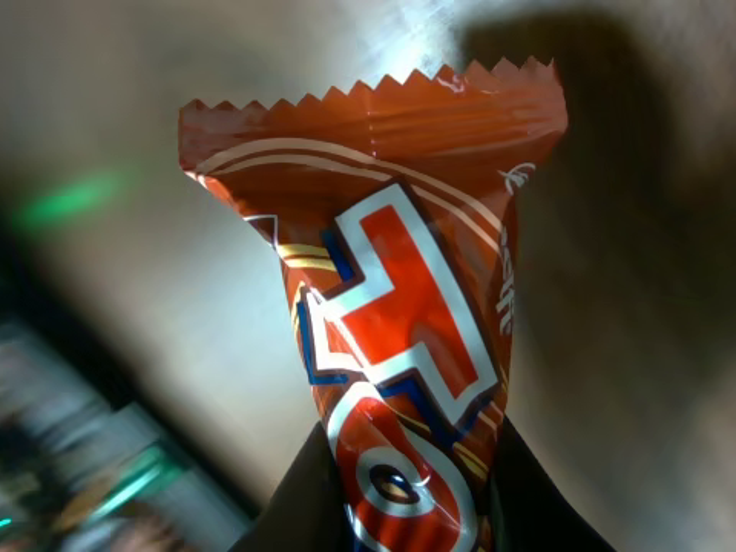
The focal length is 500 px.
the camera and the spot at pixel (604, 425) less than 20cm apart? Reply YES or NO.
YES

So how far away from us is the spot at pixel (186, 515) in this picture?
26.7cm

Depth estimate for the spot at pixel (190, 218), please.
14.9cm

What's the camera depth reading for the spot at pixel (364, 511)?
6.7cm

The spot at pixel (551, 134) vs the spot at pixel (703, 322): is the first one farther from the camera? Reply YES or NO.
NO

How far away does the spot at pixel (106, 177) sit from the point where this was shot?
15.9cm

